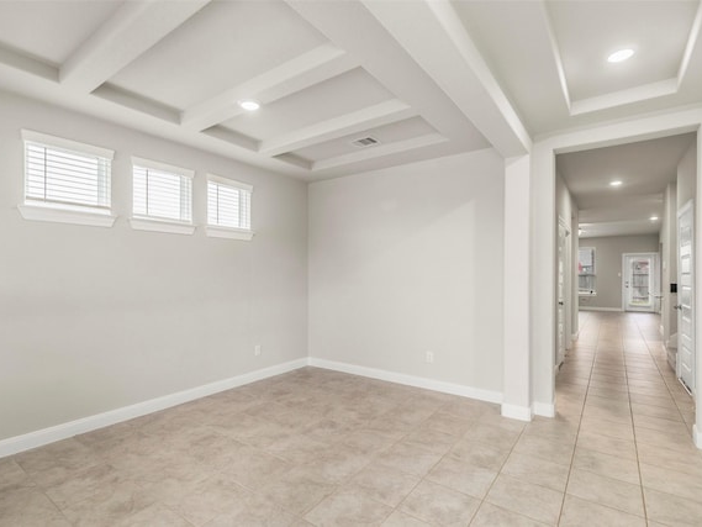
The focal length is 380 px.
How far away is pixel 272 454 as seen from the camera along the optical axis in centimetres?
279

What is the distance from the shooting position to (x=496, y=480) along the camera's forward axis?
2474 millimetres

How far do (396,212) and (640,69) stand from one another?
2597 mm

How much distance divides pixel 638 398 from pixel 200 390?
476cm

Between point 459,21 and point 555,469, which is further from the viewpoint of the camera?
point 555,469

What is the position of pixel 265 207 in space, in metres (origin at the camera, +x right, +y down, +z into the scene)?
(-1.12, -0.72, 4.88)

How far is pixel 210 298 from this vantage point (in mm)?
4152

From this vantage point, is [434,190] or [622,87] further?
[434,190]

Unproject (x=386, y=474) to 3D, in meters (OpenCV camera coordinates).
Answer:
(0.24, 1.42, 2.54)

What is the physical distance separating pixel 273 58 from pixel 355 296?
3183 millimetres

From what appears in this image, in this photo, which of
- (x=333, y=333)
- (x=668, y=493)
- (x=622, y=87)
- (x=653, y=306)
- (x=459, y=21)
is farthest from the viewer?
(x=653, y=306)

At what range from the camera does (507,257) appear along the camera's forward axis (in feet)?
11.9

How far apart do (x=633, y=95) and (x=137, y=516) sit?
4423 millimetres

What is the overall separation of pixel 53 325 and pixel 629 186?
26.2ft

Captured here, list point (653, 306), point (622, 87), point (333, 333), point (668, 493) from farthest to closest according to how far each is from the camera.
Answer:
point (653, 306) → point (333, 333) → point (622, 87) → point (668, 493)

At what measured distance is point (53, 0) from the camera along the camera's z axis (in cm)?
200

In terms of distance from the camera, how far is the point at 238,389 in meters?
4.32

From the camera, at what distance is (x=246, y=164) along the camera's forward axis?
15.0ft

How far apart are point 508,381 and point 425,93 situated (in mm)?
2682

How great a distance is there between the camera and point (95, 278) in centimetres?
321

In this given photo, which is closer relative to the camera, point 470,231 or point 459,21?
point 459,21

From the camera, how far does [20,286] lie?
2.79 m

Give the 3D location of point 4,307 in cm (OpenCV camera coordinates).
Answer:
(-256, 33, 270)
